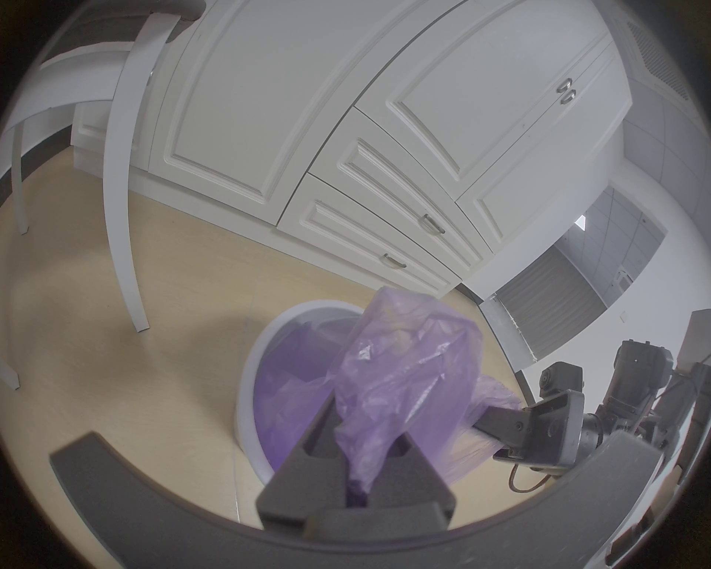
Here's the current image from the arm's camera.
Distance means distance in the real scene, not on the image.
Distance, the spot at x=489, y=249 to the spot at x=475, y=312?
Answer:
140.5 cm
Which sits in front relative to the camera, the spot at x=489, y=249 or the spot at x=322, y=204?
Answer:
the spot at x=322, y=204
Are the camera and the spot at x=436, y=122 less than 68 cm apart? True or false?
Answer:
true
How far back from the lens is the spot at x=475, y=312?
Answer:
183.2 cm
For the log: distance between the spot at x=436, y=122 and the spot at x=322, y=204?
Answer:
35.5 cm
